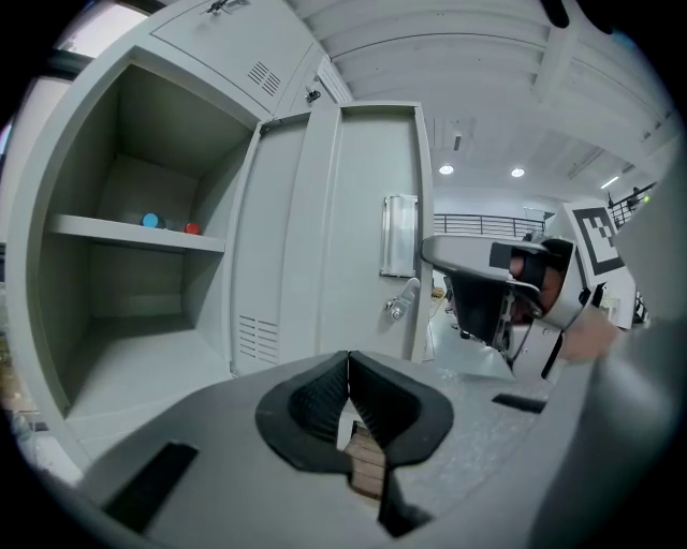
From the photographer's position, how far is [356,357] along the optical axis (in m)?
0.10

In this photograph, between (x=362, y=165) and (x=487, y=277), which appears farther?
(x=362, y=165)

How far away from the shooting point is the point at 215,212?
277 millimetres

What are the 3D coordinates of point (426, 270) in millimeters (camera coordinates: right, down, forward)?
(78, -2, 144)

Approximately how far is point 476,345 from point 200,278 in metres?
2.92

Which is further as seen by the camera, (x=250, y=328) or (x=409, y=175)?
(x=250, y=328)

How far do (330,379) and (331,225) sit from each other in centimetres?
15.8

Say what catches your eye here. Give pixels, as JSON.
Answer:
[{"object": "door", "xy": [361, 213]}]

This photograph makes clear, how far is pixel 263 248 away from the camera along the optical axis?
20.8cm

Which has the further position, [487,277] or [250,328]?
[250,328]

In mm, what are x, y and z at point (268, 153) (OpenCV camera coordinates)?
(-123, -196, 217)

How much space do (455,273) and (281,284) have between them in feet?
0.62

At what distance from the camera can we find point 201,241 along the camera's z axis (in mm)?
196

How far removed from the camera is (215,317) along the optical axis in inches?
9.91

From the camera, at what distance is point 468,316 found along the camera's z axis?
12.9 cm

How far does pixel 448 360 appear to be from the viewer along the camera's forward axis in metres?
1.69

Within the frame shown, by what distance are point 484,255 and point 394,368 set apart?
104mm

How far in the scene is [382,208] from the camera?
0.17 m
